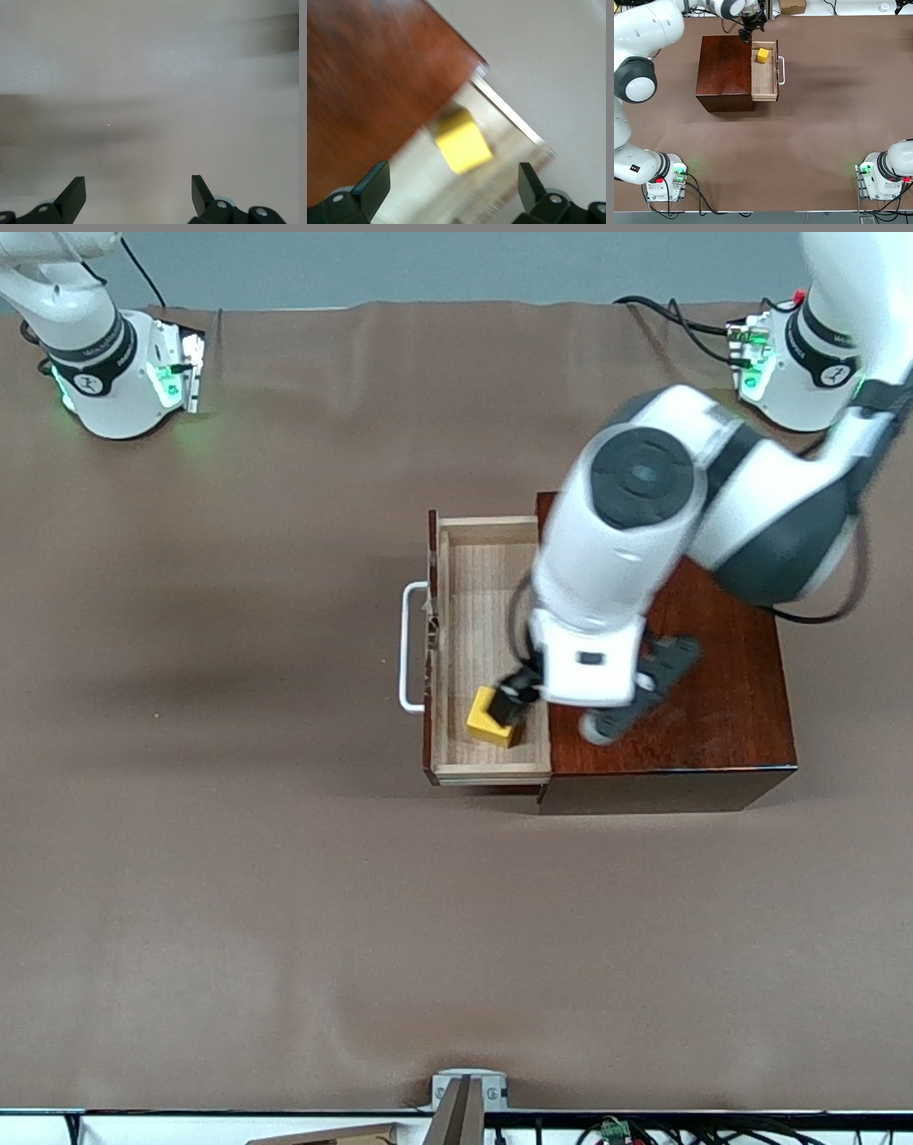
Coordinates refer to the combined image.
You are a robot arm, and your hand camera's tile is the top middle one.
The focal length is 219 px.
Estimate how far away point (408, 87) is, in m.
0.19
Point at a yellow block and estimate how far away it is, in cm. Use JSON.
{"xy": [463, 142], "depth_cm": 25.1}
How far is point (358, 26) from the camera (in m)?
0.18
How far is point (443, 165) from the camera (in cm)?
30.7
